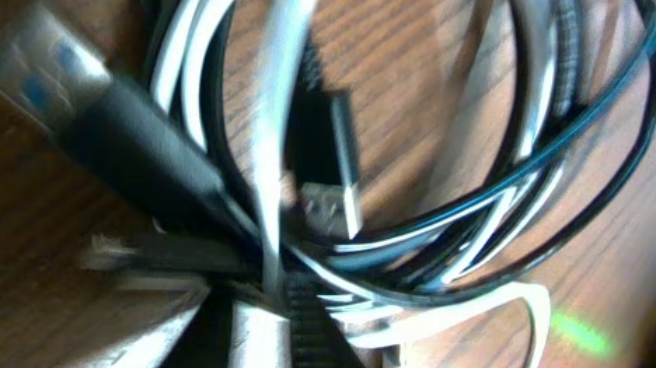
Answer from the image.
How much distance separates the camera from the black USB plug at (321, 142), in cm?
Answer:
9.4 centimeters
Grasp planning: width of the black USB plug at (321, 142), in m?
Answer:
0.014 meters
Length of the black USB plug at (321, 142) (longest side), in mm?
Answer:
41 millimeters
